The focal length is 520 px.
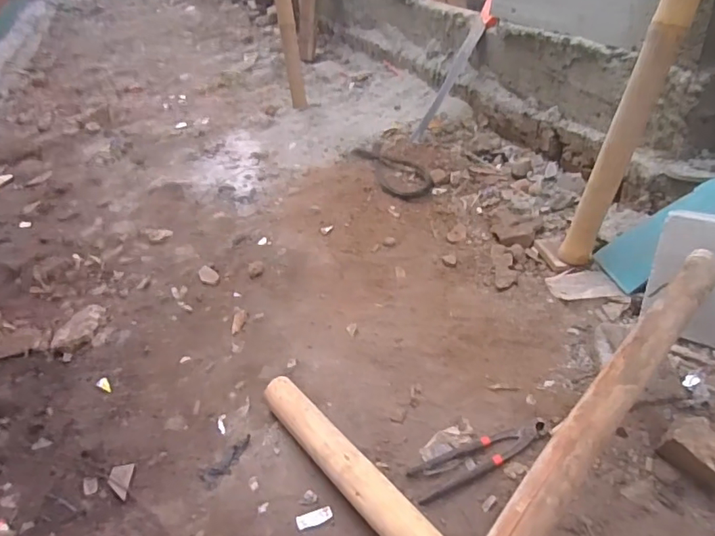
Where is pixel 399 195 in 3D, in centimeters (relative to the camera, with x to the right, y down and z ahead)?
(10.7, -18.5, 133.6)

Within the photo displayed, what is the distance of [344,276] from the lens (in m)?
1.142

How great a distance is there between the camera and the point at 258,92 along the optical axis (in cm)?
219.2

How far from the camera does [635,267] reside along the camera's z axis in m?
0.967

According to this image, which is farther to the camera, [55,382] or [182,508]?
[55,382]

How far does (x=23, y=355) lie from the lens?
1.048 m

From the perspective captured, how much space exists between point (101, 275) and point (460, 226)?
0.864m

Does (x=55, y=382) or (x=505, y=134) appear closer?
(x=55, y=382)

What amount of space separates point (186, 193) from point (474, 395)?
3.456ft

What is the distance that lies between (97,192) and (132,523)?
3.642 feet

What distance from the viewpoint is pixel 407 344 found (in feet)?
3.174

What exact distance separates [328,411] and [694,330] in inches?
24.11

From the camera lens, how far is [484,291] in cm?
101.3

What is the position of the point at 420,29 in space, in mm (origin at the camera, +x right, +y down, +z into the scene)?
(218, -827, 1815)

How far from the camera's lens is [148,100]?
225.8 centimetres

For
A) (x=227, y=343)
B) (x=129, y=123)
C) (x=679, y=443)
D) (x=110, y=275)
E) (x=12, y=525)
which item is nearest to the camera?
(x=679, y=443)

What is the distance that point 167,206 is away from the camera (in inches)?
58.29

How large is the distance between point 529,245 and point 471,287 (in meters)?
0.175

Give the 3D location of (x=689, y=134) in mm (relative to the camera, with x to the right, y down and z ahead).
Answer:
(642, -258, 1010)

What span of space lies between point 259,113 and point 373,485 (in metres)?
1.620

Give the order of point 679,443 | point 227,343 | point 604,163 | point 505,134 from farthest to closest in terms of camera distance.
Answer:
point 505,134 → point 227,343 → point 604,163 → point 679,443

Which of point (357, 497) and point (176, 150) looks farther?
point (176, 150)

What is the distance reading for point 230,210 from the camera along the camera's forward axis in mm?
1444
